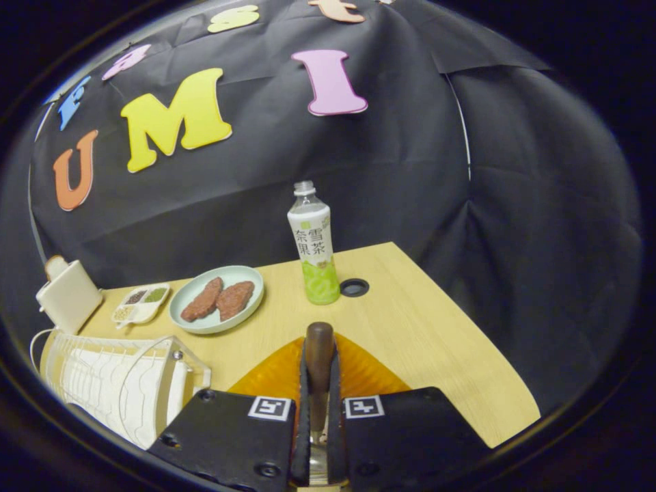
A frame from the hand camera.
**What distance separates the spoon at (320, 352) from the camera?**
10.3 cm

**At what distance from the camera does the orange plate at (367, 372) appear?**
9.2 cm

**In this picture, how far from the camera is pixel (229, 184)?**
49.2 cm

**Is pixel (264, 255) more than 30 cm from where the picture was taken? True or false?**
true

